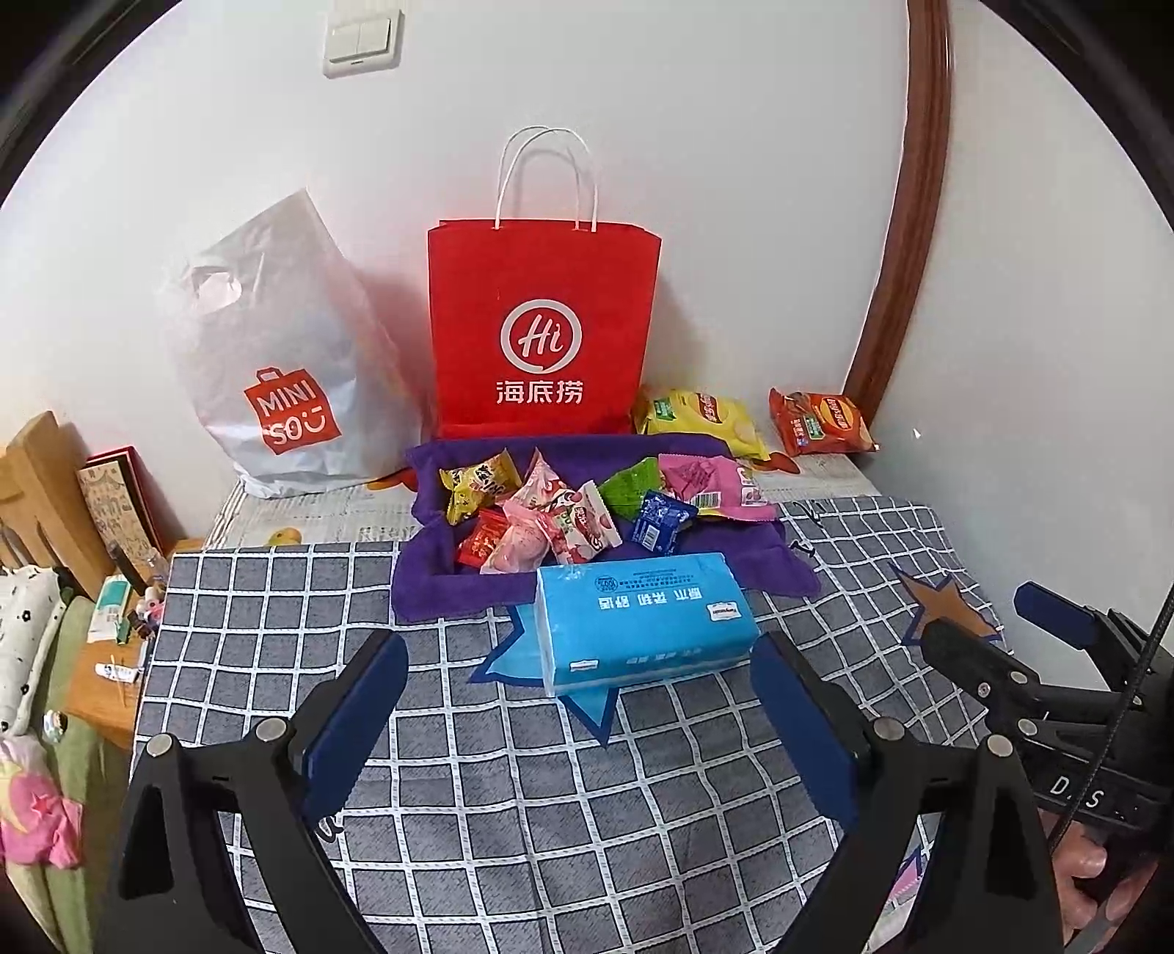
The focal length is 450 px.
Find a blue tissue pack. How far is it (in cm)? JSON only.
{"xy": [662, 617], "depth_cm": 30.8}
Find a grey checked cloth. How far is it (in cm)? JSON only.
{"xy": [491, 826], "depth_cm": 23.1}
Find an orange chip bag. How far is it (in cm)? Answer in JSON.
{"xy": [808, 422], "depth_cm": 62.0}
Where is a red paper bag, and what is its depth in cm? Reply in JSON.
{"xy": [540, 310], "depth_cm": 42.2}
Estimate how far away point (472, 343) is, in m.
0.434
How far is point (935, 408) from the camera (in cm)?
54.7
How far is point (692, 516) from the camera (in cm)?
40.4
